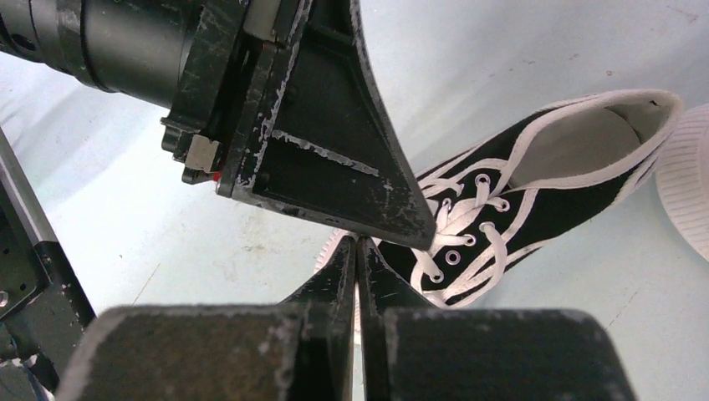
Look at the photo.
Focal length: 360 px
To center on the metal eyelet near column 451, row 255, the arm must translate right.
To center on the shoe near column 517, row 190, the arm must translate right.
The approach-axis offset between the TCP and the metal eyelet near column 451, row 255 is 3cm.
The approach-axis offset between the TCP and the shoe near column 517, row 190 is 5cm.
